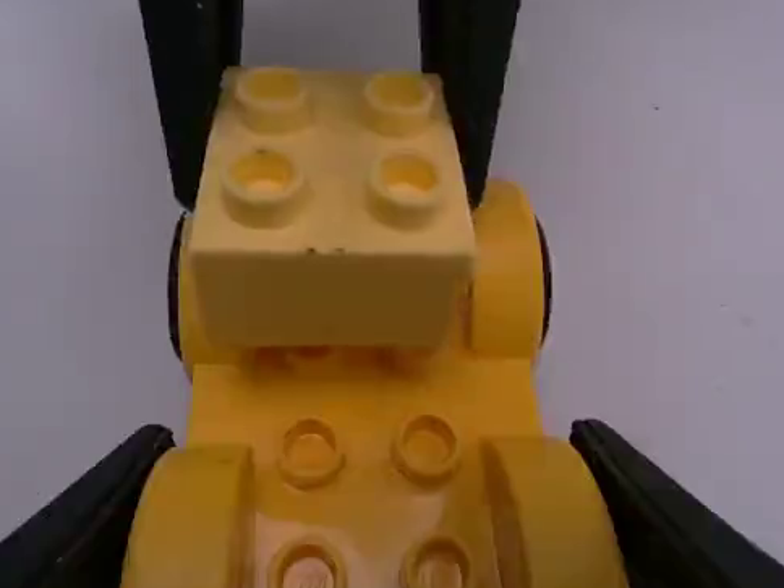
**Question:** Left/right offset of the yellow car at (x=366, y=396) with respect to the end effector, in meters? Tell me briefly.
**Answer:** Around 0.002 metres left.

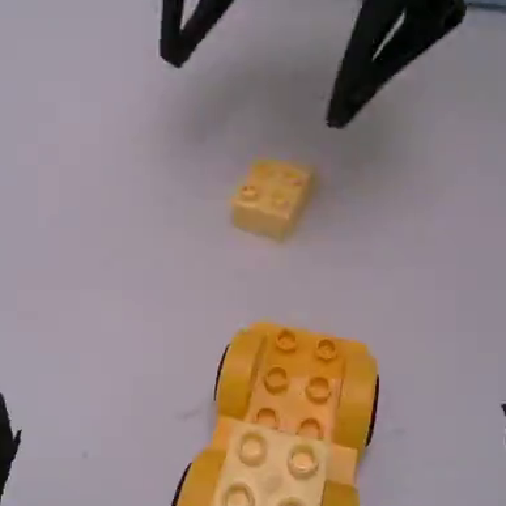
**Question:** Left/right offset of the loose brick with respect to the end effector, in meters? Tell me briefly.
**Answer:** Around 0.007 metres right.

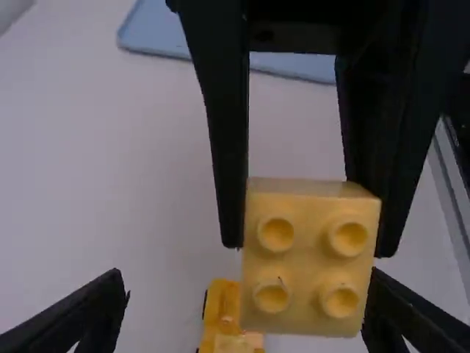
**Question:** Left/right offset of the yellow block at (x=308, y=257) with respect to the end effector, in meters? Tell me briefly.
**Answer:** Around 0.015 metres right.

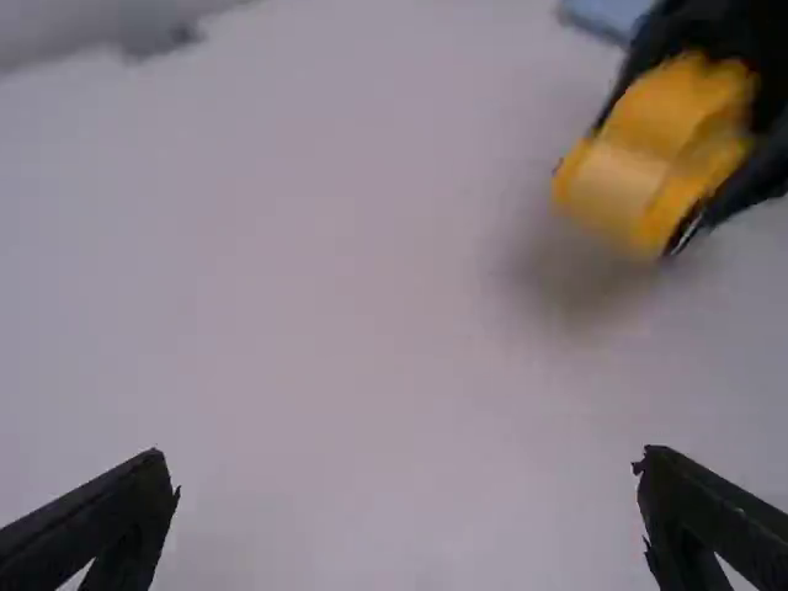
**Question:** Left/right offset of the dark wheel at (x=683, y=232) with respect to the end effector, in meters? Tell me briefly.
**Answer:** Around 0.112 metres right.

